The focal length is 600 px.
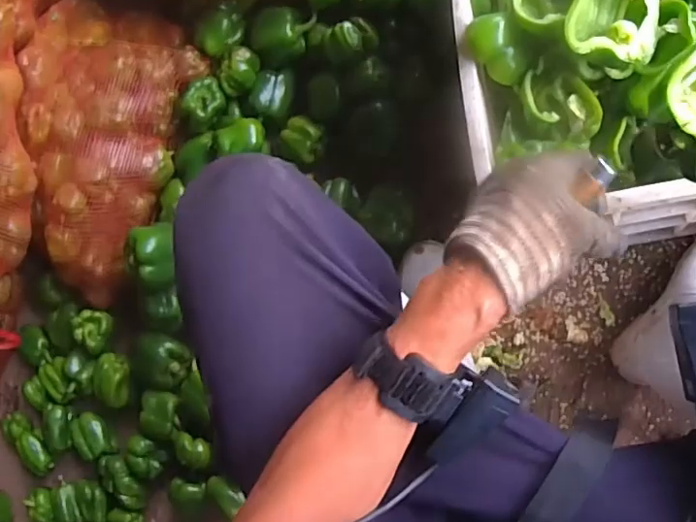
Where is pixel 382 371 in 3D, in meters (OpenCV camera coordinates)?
(0.018, 0.063, 0.341)

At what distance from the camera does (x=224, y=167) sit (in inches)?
15.38

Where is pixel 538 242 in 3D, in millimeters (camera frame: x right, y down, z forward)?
(106, -10, 323)

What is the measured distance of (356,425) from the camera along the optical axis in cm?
34.4

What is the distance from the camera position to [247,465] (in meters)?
0.40

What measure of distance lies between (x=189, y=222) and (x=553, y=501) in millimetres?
300

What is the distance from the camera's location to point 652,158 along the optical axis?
51.9cm

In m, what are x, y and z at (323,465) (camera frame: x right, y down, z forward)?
(-0.021, 0.119, 0.343)

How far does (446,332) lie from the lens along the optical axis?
1.089ft

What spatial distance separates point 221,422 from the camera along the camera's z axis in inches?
15.82

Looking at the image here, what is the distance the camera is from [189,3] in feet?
2.79

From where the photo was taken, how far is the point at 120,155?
837 millimetres

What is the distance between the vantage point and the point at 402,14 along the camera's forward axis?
2.571 ft

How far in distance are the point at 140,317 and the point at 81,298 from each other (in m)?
0.14
